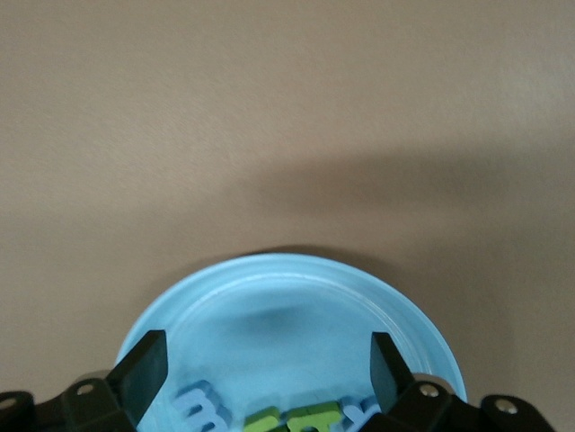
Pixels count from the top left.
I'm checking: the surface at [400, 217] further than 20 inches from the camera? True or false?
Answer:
False
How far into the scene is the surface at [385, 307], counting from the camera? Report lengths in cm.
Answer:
Roughly 19.3 centimetres
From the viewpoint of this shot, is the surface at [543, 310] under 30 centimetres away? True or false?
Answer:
True
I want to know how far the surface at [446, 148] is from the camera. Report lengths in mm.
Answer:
Roughly 188 millimetres
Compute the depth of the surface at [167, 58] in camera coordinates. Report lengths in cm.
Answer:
Roughly 18.8 centimetres
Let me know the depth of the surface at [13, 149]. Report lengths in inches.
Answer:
Roughly 7.9 inches
